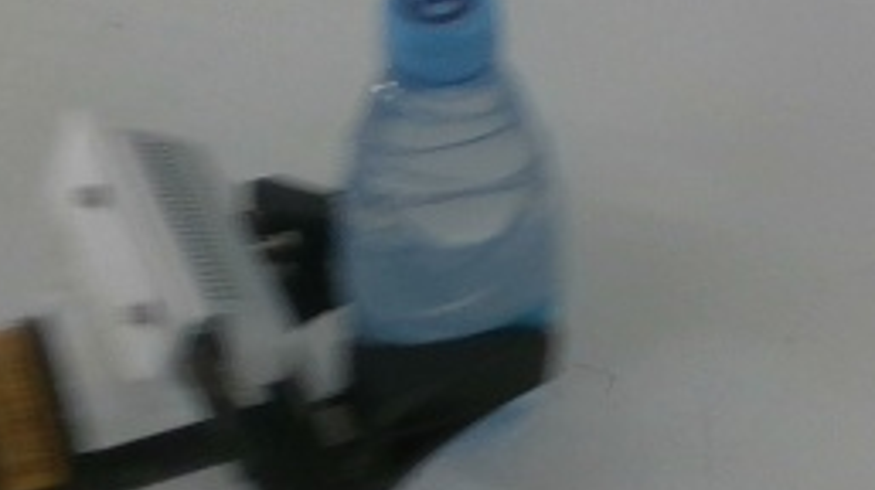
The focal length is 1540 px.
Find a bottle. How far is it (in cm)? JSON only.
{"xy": [447, 205], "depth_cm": 39.2}
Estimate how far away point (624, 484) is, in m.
0.51
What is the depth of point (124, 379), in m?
0.39
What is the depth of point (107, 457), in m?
0.39
